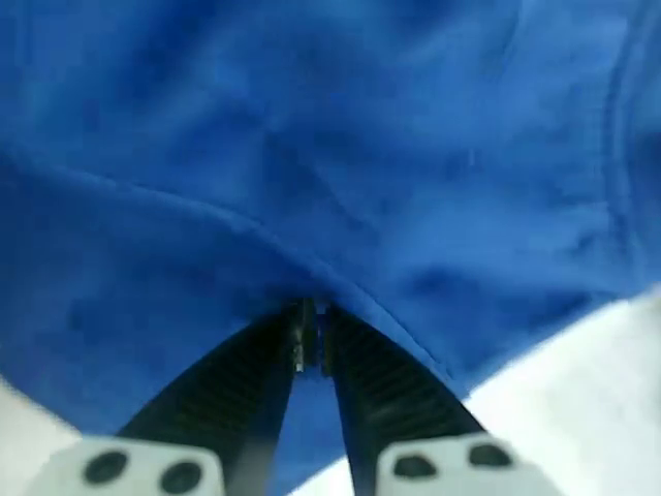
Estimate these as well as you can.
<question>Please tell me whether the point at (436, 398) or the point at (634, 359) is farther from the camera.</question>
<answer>The point at (634, 359).</answer>
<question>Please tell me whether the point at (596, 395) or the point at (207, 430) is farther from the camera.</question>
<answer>The point at (596, 395).</answer>
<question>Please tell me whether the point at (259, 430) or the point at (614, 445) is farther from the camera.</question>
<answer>The point at (614, 445).</answer>
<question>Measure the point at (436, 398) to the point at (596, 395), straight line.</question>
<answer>Around 8.3 centimetres.</answer>
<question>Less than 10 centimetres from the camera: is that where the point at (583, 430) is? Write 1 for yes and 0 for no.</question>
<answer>0</answer>
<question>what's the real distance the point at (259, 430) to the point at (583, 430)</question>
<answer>Around 11.3 centimetres.</answer>
